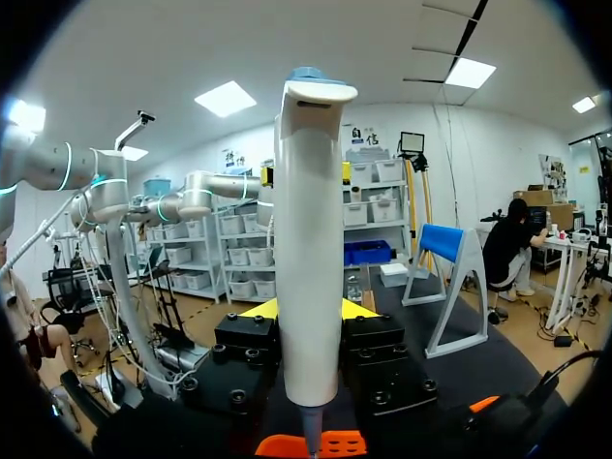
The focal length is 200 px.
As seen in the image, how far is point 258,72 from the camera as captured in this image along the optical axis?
64.42 inches

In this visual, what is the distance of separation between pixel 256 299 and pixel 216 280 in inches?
32.58

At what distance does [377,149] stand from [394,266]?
6.939 feet

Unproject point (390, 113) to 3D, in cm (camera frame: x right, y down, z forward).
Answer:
(119.2, -163.2, 237.6)

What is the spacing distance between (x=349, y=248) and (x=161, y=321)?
2.15m

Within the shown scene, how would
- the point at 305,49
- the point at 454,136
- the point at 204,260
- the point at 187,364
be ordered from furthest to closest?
the point at 204,260 > the point at 454,136 > the point at 305,49 > the point at 187,364

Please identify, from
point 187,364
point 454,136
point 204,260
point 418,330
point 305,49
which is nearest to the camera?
point 418,330

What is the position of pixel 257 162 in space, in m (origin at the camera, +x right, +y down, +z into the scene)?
(-0.741, -1.010, 2.907)

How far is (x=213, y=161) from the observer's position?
3106mm

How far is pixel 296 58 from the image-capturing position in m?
1.48

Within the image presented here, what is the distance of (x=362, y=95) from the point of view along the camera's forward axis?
220.6 cm

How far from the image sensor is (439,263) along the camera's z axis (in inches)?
22.09

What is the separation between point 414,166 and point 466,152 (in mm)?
1125

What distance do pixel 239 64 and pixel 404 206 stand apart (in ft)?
8.13

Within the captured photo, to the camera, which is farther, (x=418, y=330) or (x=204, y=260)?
(x=204, y=260)

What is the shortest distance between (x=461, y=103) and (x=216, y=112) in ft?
11.85

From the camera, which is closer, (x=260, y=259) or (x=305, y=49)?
(x=305, y=49)

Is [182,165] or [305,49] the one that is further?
[182,165]

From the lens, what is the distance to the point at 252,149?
2.92 meters

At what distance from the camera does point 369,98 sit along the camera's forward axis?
2.27 meters

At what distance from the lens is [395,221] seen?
200.8 centimetres

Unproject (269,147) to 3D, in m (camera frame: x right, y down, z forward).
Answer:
(-0.546, -1.215, 2.845)

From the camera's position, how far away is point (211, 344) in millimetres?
1575
